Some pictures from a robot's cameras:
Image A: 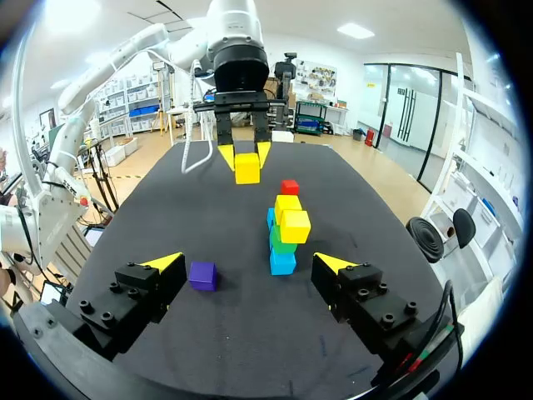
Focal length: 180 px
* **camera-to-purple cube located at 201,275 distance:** 0.193 m
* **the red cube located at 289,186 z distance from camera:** 0.377 m
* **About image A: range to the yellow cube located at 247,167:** 0.223 m
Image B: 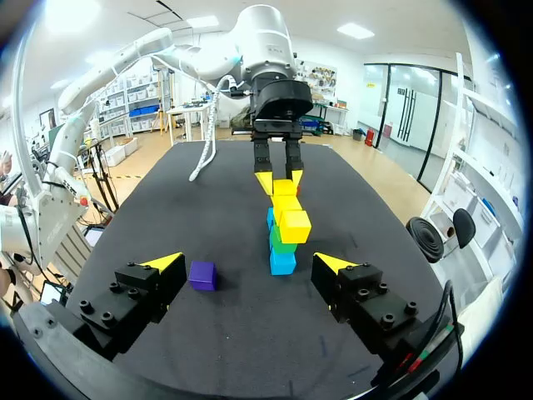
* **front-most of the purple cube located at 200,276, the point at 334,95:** The purple cube located at 200,276
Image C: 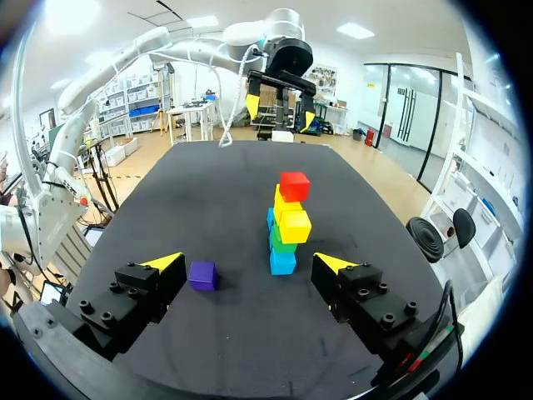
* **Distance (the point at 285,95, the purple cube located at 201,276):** 2.576 m
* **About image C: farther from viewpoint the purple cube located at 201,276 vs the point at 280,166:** The point at 280,166
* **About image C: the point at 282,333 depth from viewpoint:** 0.158 m
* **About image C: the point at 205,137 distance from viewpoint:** 2.691 m
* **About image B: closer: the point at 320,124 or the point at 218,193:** The point at 218,193
